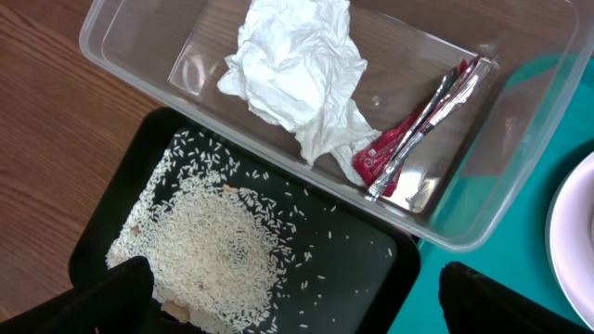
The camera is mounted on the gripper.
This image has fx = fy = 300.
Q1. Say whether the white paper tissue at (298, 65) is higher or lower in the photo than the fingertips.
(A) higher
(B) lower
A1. A

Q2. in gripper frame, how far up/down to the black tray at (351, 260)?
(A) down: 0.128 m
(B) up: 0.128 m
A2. A

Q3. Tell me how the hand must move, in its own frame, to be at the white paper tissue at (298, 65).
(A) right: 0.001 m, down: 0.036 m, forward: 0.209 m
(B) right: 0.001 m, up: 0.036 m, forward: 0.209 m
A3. B

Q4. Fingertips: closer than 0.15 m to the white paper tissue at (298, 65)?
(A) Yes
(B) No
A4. B

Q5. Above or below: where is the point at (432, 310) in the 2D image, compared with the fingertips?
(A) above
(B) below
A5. B

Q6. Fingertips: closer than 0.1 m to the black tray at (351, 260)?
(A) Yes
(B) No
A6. B

